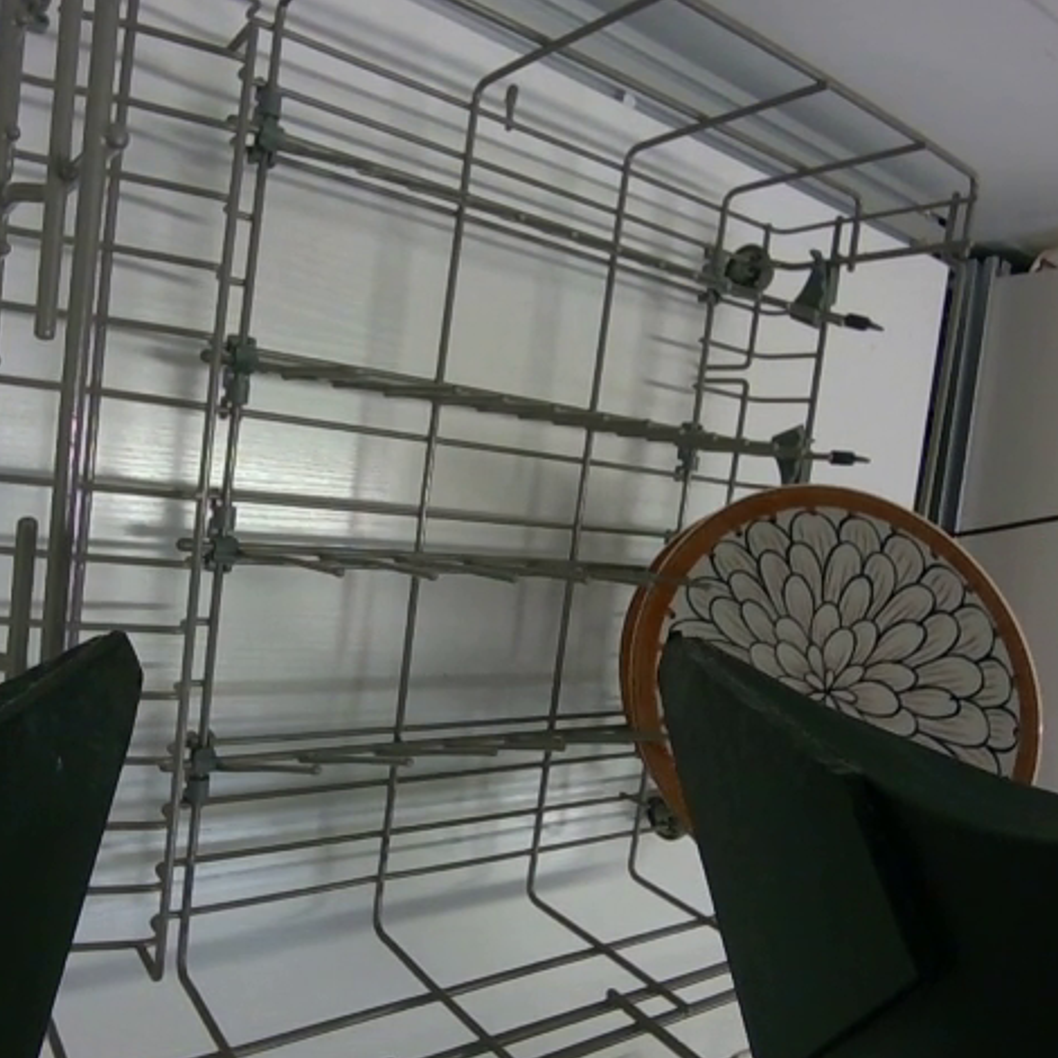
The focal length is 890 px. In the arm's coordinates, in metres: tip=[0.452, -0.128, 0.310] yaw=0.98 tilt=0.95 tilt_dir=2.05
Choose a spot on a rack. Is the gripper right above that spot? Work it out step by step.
Rack: pixel (118, 239)
Spot straight below the gripper: (46, 543)
Offset right in the picture ≈ 0.034 m
Offset up in the picture ≈ 0.137 m
Picture right, in the arm's axes = (cos(yaw), sin(yaw)) = (cos(0.98), sin(0.98)) = (0.557, 0.830)
Picture up, in the arm's axes = (-sin(yaw), cos(yaw)) = (-0.830, 0.557)
Move = offset right × picture right + offset up × picture up = 0.034 × (0.557, 0.830) + 0.137 × (-0.830, 0.557) = (-0.095, 0.105) m
New position = tip + move = (0.452, -0.128) + (-0.095, 0.105) = (0.357, -0.023) m
Length of the move = √((-0.095)² + 0.105²) = 0.142 m
Lined up (within 0.02 m)? 0.142 ≥ 0.02, so no
